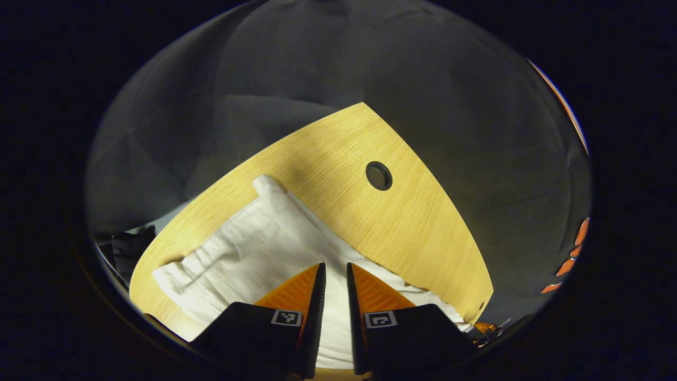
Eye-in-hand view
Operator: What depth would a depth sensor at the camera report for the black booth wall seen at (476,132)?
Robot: 7.7 inches.
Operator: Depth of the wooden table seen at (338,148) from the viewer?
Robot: 10.5 inches.
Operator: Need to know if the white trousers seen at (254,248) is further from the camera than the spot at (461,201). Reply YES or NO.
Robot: NO.
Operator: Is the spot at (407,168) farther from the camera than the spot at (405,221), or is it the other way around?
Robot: The spot at (407,168).
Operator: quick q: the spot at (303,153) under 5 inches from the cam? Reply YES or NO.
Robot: NO.
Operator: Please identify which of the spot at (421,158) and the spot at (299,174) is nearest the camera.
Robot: The spot at (299,174).
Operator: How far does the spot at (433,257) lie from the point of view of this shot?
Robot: 11.2 inches.
